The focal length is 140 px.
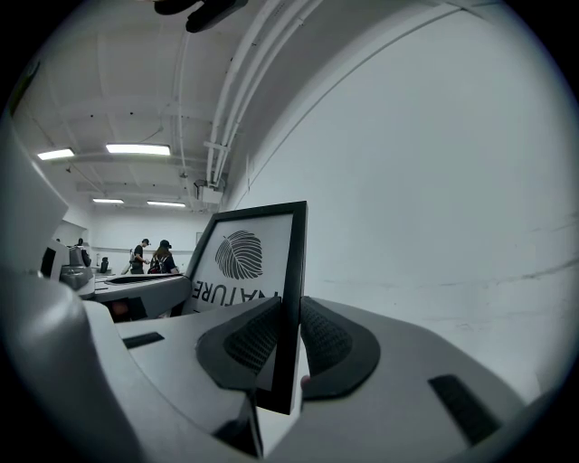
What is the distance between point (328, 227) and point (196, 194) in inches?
160.23

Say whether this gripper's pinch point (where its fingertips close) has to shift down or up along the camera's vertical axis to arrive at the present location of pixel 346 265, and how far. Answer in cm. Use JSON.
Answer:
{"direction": "down", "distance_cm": 10.2}

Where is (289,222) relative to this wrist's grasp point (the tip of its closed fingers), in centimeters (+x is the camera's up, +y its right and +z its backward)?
(6.0, 0.6, -3.1)

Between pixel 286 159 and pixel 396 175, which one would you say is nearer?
pixel 396 175

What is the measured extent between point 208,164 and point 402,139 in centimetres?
267.0

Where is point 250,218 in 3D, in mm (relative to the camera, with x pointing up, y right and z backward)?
(12, -45, -148)

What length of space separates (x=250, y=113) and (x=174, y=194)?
12.279ft

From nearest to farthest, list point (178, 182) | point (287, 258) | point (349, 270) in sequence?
point (287, 258), point (349, 270), point (178, 182)

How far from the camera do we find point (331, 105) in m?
0.623

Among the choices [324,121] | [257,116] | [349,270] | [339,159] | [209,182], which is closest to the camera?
[349,270]

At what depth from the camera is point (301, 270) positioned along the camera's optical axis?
0.117 m

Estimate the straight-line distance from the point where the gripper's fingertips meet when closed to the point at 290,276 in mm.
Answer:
16

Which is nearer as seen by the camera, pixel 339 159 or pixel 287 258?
pixel 287 258

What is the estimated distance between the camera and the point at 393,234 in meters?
0.398

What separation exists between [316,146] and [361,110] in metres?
0.325

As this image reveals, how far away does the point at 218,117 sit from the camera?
1226mm

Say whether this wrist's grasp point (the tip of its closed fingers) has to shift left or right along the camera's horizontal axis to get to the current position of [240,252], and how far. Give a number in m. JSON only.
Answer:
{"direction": "left", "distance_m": 0.045}

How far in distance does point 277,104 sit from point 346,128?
1.308 metres

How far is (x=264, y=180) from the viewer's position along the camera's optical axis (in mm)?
1376

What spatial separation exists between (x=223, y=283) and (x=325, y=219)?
0.603m

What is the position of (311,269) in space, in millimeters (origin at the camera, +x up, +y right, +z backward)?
(-220, 114, -732)

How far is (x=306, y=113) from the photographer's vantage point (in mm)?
826

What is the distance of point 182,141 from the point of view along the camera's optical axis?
65.42 inches

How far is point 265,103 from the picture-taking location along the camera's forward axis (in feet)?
5.249

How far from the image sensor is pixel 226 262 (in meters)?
0.132

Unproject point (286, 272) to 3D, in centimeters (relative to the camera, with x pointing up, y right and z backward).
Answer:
(-3.8, -0.4, -11.7)

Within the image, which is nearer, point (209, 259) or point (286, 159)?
point (209, 259)
